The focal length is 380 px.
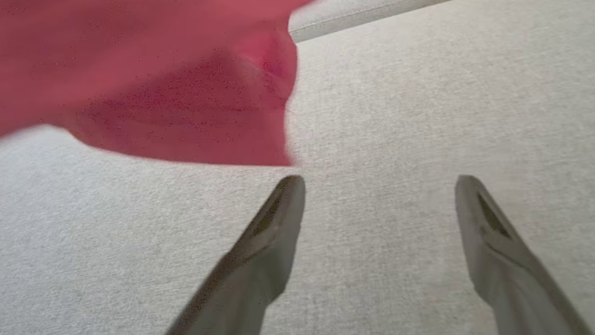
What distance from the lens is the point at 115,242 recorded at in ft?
0.878

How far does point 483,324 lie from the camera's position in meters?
0.145

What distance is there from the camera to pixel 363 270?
18.2 centimetres

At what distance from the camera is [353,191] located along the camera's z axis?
0.216 metres

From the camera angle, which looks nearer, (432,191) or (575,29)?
(432,191)

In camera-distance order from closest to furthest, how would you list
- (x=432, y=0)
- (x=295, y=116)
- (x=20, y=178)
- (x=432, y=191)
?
(x=432, y=191), (x=295, y=116), (x=20, y=178), (x=432, y=0)

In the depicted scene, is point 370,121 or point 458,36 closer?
point 370,121

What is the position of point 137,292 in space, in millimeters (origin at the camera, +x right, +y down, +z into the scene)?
(-85, 68, 230)

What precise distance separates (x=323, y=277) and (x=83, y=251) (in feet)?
0.557

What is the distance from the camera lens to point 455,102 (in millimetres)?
239

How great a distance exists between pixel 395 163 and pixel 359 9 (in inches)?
17.89

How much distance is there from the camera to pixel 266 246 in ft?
0.286

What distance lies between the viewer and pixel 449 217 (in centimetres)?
18.2

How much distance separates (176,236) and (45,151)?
259 millimetres

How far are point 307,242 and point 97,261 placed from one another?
138mm

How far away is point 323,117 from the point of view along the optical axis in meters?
0.281

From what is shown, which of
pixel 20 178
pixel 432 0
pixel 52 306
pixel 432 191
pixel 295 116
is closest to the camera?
pixel 432 191

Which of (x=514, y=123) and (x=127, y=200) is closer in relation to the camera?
(x=514, y=123)

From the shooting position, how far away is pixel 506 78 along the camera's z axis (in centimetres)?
23.9

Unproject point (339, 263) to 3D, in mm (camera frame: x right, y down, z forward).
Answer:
(21, 47, 190)

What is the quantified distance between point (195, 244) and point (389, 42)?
0.788 ft

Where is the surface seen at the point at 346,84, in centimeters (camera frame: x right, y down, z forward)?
(3.9, -6.7, 30.6)

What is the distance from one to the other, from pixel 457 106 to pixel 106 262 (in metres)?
0.237
